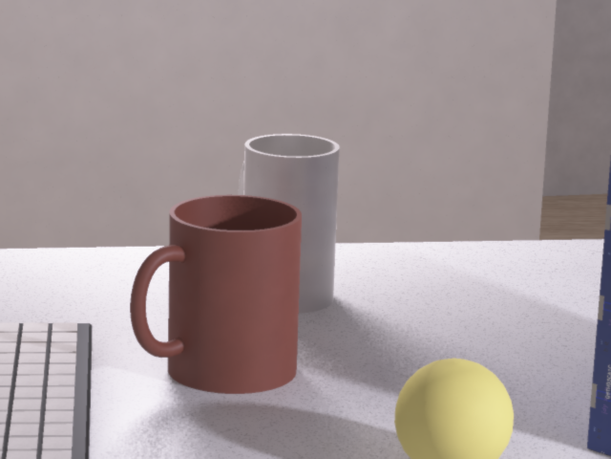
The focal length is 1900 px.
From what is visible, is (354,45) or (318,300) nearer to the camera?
(318,300)

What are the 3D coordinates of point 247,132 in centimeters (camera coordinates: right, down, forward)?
(-8.1, -13.6, 267.1)

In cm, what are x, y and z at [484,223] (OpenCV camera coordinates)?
(26.0, -0.9, 276.8)

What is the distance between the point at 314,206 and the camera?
4.304 ft

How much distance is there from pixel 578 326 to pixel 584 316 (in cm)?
2.4

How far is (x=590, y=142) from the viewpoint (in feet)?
13.342

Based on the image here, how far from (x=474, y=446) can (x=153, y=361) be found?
27.2cm

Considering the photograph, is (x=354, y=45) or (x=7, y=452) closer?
(x=7, y=452)

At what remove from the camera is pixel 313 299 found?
4.372 ft

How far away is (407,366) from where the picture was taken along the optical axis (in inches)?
48.73

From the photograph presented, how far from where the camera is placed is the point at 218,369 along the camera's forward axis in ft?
3.864

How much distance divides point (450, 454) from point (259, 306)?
184mm

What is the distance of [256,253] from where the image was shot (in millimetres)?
1158

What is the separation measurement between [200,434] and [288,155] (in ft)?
0.992

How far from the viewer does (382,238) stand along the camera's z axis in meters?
2.749

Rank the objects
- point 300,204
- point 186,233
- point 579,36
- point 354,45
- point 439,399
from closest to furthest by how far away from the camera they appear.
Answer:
point 439,399 → point 186,233 → point 300,204 → point 354,45 → point 579,36

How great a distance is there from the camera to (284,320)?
1.185 meters

